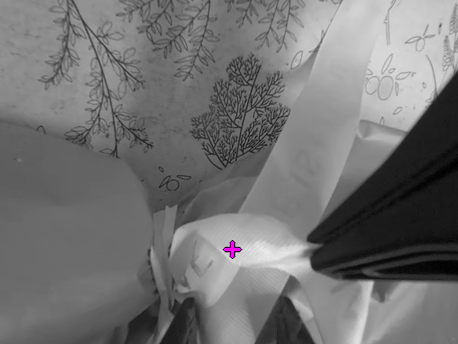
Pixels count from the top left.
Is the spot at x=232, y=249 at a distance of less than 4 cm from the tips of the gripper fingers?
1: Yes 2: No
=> 1
